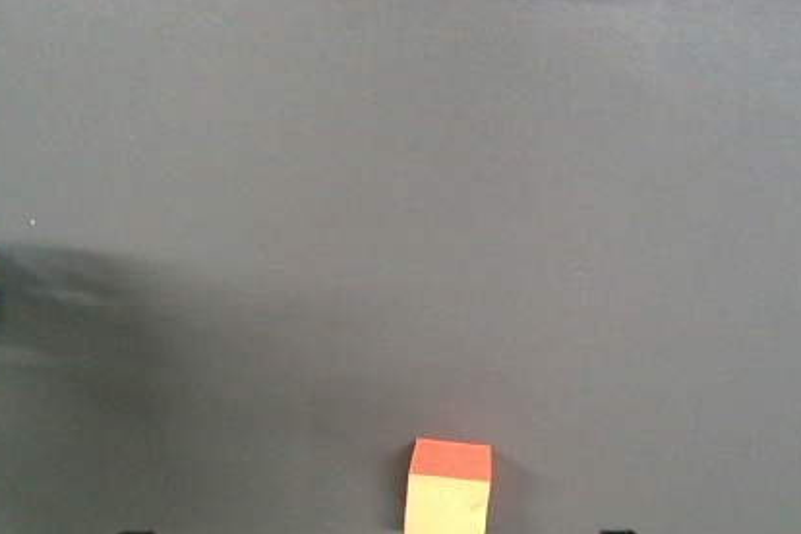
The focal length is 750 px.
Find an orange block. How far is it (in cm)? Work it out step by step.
Pixel: (449, 474)
Opposite edges: (409, 493), (488, 501)
Span in the image = sqrt((488 - 409)^2 + (501 - 493)^2) = 79 px
Actual span: about 5.8 cm
Distance from the camera = focal length * actual span / span in the image = 750 * 5.8 / 79 = 55.1 cm
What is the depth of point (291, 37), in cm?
54.3
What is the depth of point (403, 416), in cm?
60.4
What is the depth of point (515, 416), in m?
0.60
